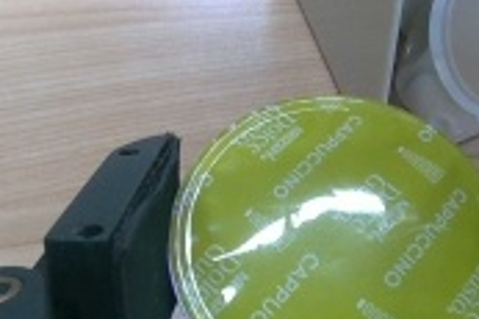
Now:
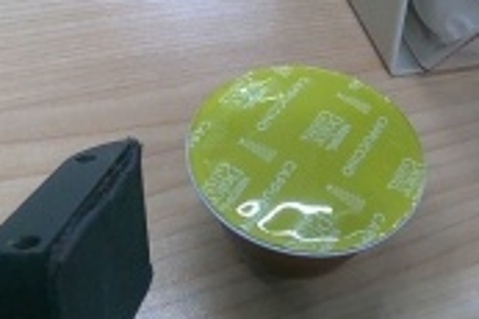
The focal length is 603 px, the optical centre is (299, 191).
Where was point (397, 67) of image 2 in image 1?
hidden
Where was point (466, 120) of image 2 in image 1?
hidden
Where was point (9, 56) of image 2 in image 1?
out of view
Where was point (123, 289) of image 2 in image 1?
on the gripper
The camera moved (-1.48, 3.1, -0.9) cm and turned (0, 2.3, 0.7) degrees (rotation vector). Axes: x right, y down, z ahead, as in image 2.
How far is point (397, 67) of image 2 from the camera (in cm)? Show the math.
Match in image 1: hidden, so can't triangulate
Estimated depth ≈ 20.2 cm
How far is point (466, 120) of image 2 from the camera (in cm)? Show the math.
Match in image 1: hidden, so can't triangulate
Estimated depth ≈ 19.6 cm
